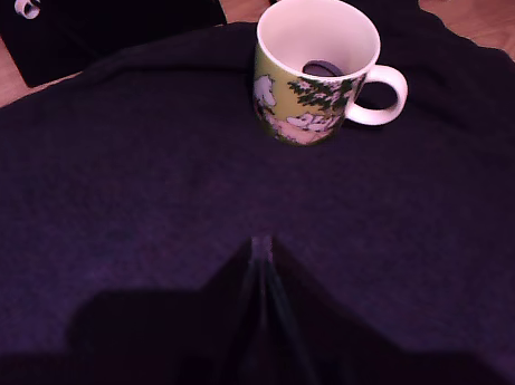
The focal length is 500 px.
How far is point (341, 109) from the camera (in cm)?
34.5
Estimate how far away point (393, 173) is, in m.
0.361
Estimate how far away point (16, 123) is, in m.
0.353
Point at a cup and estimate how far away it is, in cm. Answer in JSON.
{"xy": [315, 31], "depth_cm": 37.0}
